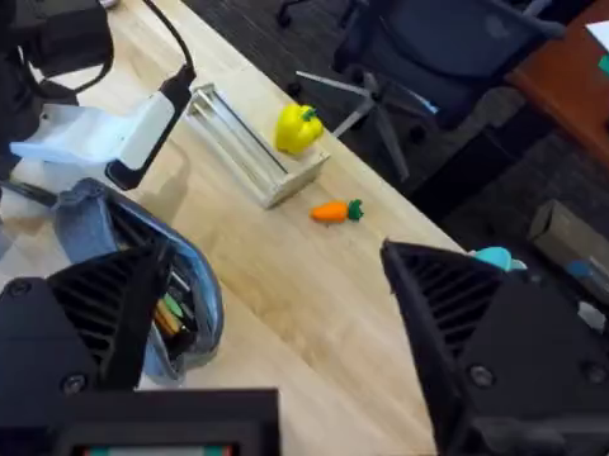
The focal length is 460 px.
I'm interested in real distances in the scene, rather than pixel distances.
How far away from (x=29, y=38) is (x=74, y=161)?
0.102 m

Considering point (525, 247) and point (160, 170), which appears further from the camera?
point (525, 247)

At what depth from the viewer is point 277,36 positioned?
2097mm

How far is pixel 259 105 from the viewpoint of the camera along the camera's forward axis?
64.4 cm

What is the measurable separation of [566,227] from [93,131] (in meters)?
2.101

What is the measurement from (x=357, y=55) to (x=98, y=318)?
1479 millimetres

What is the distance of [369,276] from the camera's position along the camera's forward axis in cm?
65.3

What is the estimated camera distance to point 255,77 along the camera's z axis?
0.672 m

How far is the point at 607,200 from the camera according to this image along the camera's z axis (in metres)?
2.476

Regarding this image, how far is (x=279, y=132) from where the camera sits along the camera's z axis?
0.597 m

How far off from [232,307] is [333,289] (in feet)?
0.460

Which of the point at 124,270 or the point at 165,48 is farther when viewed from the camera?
the point at 165,48

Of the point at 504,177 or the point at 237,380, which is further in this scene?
the point at 504,177

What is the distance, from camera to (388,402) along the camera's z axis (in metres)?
0.577

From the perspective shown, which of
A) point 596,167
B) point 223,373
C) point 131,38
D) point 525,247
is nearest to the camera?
point 223,373

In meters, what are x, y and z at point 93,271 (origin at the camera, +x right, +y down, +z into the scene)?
(-0.070, 0.014, 0.149)

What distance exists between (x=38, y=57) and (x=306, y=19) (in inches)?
81.22

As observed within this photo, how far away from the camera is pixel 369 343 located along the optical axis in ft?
1.983

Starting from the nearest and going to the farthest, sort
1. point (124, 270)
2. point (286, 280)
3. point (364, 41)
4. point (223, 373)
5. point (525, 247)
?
point (124, 270) < point (223, 373) < point (286, 280) < point (364, 41) < point (525, 247)

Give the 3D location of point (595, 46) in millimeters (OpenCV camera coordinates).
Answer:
(889, -560, 1477)

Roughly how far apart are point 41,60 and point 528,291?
0.395 metres

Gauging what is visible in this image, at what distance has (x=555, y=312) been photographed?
13.1cm

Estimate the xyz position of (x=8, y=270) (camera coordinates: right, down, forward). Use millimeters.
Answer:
(-319, 46, 480)
